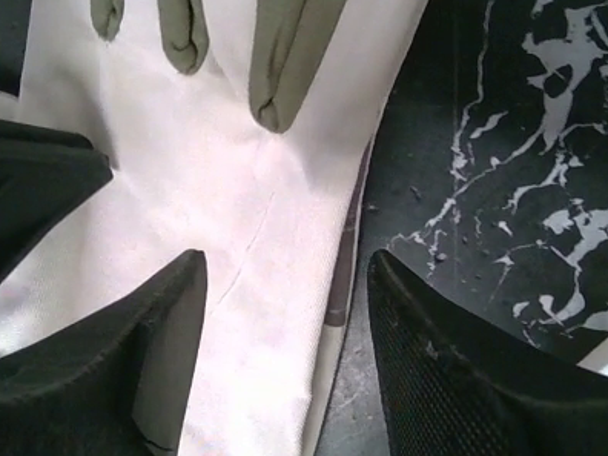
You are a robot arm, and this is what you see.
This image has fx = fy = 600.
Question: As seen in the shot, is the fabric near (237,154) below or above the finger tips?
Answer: above

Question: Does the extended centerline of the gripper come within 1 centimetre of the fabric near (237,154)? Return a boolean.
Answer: false

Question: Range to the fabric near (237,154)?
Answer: 19.8 centimetres

